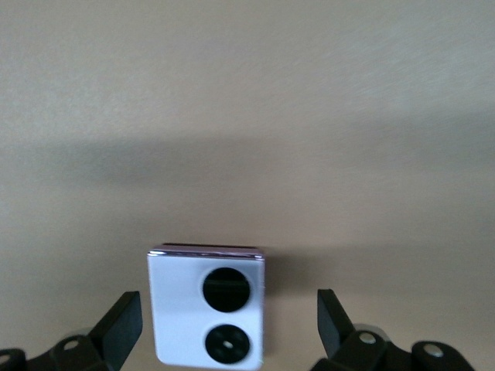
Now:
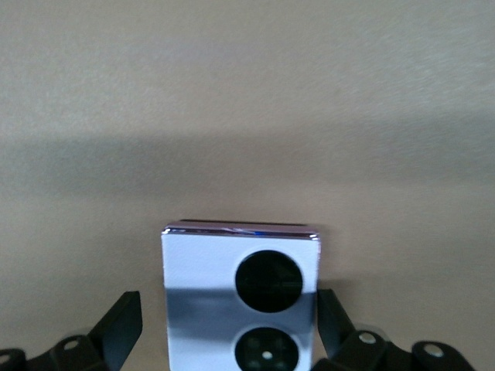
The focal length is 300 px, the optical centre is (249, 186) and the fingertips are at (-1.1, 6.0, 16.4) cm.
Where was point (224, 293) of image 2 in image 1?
[194, 299]
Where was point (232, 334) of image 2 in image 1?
[201, 329]
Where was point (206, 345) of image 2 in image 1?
[182, 338]
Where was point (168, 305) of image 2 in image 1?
[154, 308]
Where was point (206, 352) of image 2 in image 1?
[183, 342]
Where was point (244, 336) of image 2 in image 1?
[210, 331]
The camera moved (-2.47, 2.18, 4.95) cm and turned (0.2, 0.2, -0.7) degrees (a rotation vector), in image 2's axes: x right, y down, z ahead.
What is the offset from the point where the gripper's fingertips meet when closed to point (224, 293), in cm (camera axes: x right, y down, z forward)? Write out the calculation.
In image 1: (194, 299)
Lens distortion: small
With the camera's turn undone = (194, 299) rotated by (-0.2, -0.2, 0.7) degrees = (191, 300)
Disparity in x = 191 - 224 = -33 px
Pixels from centre = 191 - 249 = -58 px
Depth = (focal length * move right - pixels from centre * move ahead) / disparity = (300 * (-2.47) - (-58) * 4.95) / (-33) = (-741 - (-287.1)) / (-33) = -453.9 / (-33) = 13.8 cm
Right of the camera = (x - centre x) * depth / focal length = (224 - 249) * 13.8 / 300 = -1.1 cm
Down from the camera = (y - centre y) * depth / focal length = (293 - 186) * 13.8 / 300 = 4.9 cm
From the fingertips = (right, down, depth) - fingertips = (-1.1, 4.9, 13.8) - (-1.1, 6.0, 16.4) = (0.0, -1.1, -2.6) cm
Would closing now pinch that exact spot? maybe
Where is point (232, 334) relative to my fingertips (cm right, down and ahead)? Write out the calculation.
In image 1: (201, 329)
Lens distortion: small
With the camera's turn undone = (201, 329) rotated by (-0.2, -0.2, 0.7) degrees = (198, 330)
Disparity in x = 198 - 232 = -34 px
Pixels from centre = 198 - 249 = -51 px
Depth = (focal length * move right - pixels from centre * move ahead) / disparity = (300 * (-2.47) - (-51) * 4.95) / (-34) = (-741 - (-252.45)) / (-34) = -488.55 / (-34) = 14.4 cm
Right of the camera = (x - centre x) * depth / focal length = (232 - 249) * 14.4 / 300 = -0.8 cm
Down from the camera = (y - centre y) * depth / focal length = (334 - 186) * 14.4 / 300 = 7.1 cm
From the fingertips = (right, down, depth) - fingertips = (-0.8, 7.1, 14.4) - (-1.1, 6.0, 16.4) = (0.3, 1.1, -2.0) cm
Would closing now pinch that exact spot? yes
